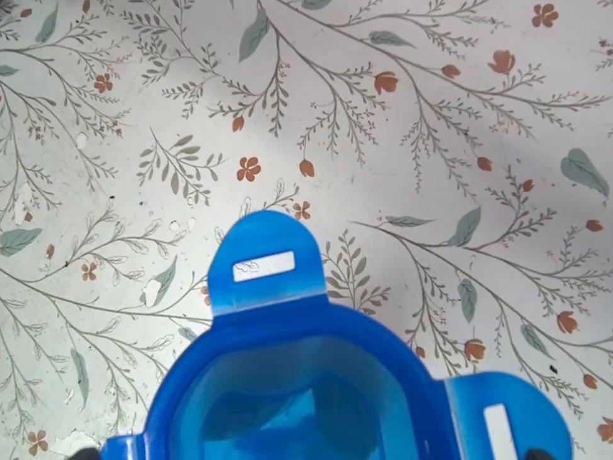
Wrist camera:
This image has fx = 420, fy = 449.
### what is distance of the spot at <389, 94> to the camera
Approximately 0.280 meters.

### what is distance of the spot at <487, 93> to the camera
Approximately 0.270 meters.

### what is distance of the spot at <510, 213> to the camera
Approximately 0.255 meters.

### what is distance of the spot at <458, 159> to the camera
Approximately 0.265 meters.

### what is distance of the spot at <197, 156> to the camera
Approximately 0.292 meters.

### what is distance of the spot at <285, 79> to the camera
Approximately 0.293 meters.

